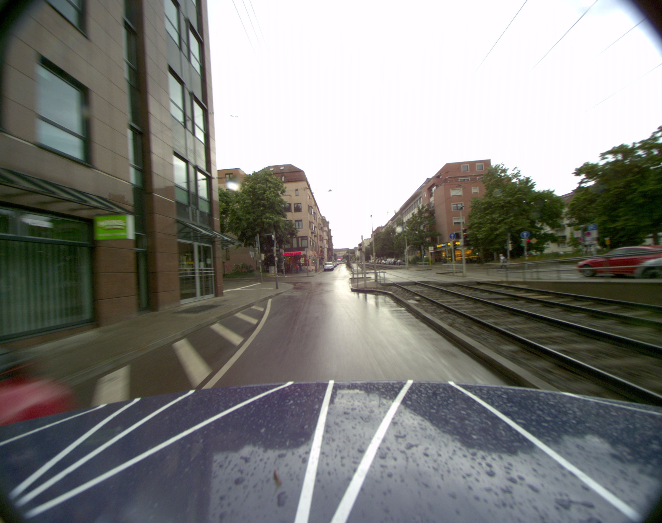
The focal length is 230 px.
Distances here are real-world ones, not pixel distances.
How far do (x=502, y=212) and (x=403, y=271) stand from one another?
15145mm

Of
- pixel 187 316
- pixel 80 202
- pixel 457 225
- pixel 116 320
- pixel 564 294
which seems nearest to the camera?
pixel 80 202

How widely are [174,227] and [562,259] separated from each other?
40843 mm

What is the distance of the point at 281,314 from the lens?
8158mm

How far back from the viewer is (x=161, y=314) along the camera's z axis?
7.62m

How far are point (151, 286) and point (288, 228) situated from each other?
29.0m

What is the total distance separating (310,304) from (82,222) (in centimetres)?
716

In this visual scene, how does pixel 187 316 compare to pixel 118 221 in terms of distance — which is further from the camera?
pixel 187 316

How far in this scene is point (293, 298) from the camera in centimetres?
1187

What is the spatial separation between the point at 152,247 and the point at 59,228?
2.10m

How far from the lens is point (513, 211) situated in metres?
31.0

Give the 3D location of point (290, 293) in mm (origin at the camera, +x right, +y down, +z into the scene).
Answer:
(-2650, 1819, 14539)

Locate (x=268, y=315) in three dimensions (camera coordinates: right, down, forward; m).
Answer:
(-2.24, 1.78, 8.09)

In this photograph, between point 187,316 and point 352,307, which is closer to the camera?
point 187,316

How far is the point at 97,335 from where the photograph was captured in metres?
5.58

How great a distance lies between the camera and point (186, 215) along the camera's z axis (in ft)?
30.9

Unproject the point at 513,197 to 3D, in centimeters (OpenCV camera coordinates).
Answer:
(2525, -928, 3245)

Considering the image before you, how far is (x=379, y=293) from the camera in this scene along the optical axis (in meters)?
13.0

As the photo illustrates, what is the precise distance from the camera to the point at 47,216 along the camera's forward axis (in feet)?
15.9

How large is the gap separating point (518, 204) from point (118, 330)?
40.0 meters

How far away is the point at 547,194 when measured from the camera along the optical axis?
3558cm

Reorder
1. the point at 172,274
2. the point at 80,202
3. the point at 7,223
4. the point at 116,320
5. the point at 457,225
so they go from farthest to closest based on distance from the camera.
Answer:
the point at 457,225
the point at 172,274
the point at 116,320
the point at 80,202
the point at 7,223
